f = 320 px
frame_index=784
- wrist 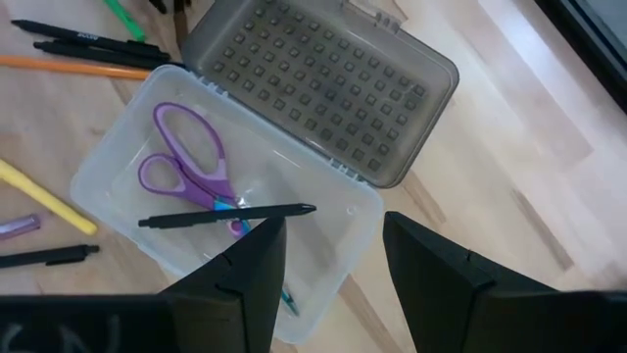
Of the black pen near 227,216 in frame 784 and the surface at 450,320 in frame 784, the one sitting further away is the black pen near 227,216 in frame 784.
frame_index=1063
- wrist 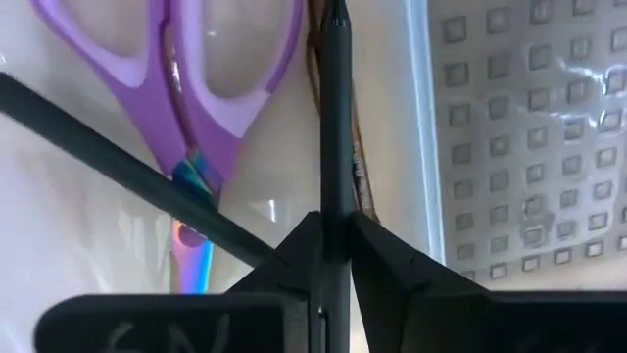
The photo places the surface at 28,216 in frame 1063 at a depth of 11.1 cm.
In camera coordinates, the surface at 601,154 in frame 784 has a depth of 30.7 cm.
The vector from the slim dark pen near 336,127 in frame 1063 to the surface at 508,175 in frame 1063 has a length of 9.8 cm.
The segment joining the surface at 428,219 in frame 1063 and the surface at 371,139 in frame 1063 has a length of 4.9 cm.
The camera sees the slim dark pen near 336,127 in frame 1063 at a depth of 10.2 cm.
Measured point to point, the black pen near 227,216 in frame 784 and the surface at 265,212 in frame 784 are 3.3 cm apart.
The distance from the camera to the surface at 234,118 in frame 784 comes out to 28.8 cm.
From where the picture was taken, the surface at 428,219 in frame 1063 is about 14.7 cm away.
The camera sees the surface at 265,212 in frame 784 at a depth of 27.6 cm.
